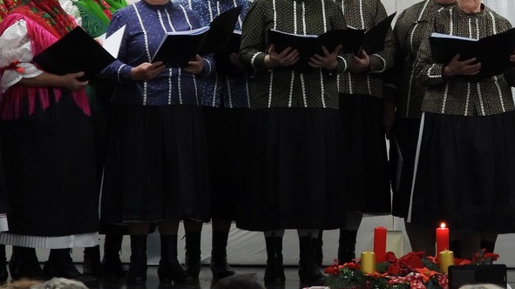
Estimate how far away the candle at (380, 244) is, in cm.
1145.5
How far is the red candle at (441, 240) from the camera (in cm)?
1145.5
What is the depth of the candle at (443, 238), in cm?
1145.5
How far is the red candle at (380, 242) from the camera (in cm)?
1145.5
